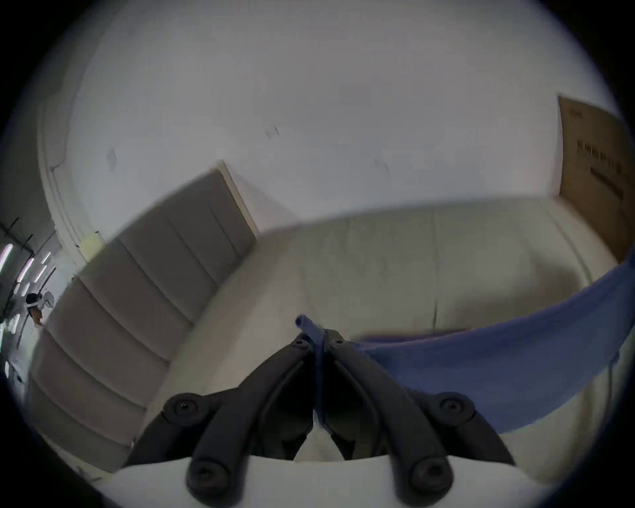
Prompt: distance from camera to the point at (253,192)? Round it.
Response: 73 cm

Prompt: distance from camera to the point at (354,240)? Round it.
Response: 52 cm

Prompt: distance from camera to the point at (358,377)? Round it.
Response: 6 cm

